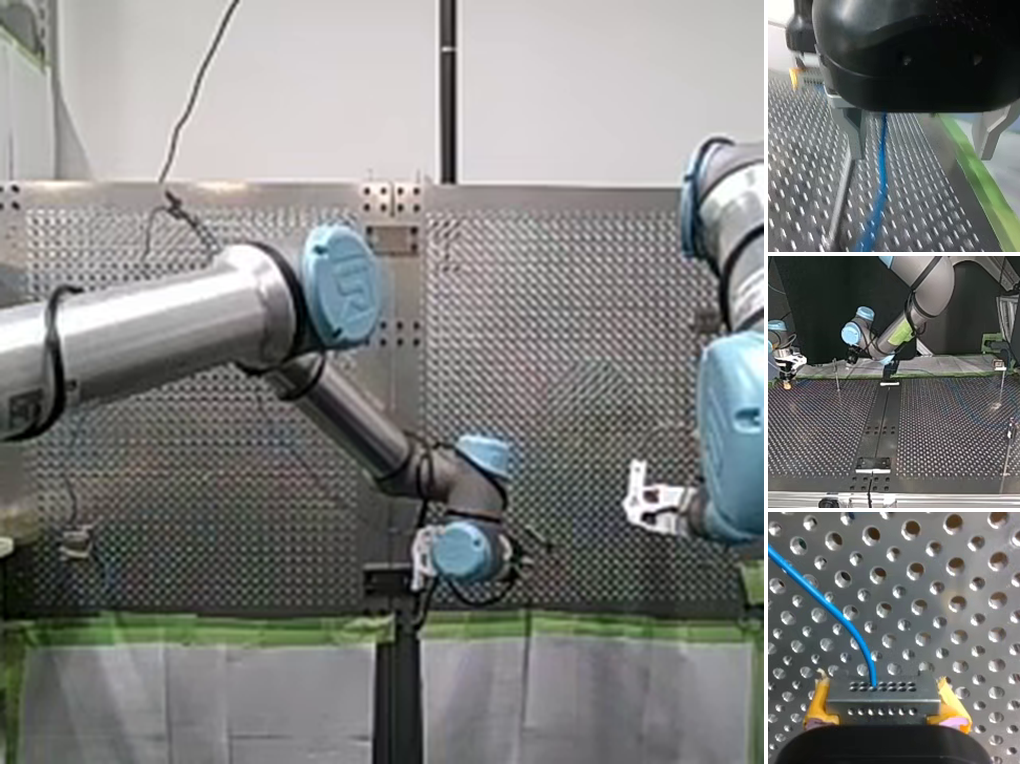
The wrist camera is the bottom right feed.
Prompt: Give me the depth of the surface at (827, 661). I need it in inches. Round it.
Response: 8 inches

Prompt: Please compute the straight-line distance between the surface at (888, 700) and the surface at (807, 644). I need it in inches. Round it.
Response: 4 inches

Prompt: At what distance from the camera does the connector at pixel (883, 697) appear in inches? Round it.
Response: 5 inches

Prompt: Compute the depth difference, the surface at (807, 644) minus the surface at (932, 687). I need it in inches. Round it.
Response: 3 inches

